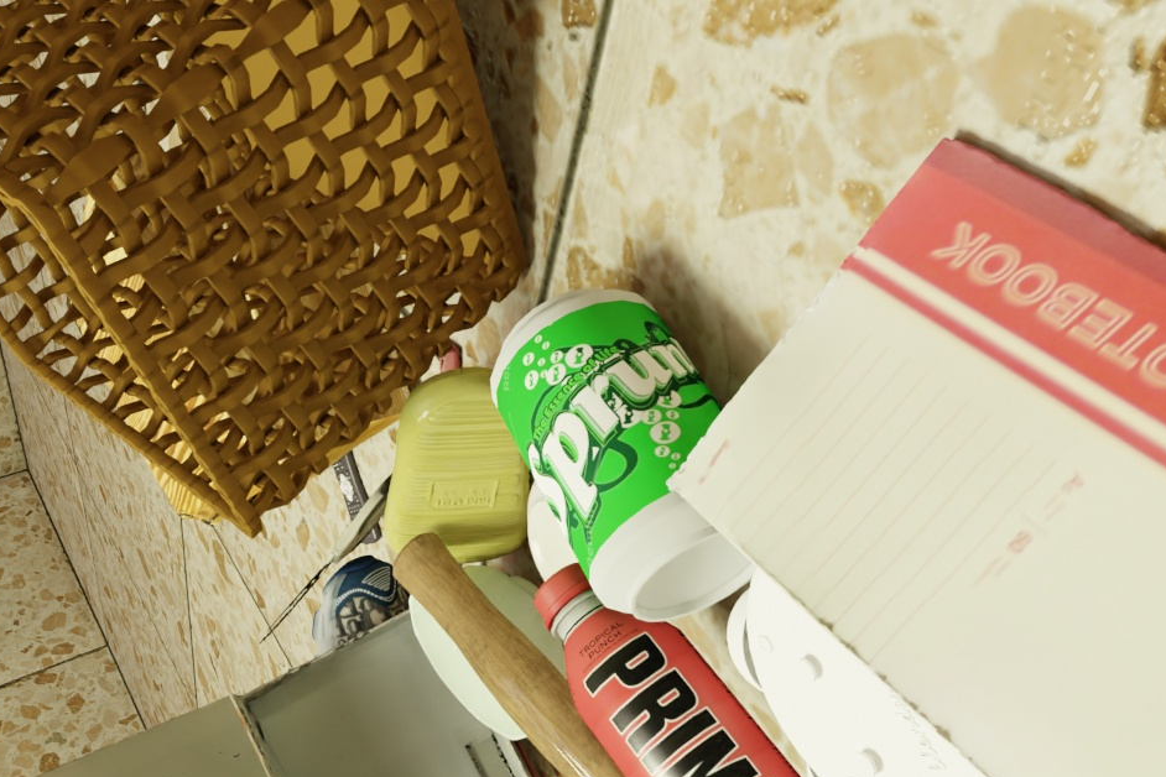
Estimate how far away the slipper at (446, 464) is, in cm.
68.6
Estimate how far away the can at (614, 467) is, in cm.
50.9
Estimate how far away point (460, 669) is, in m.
0.697
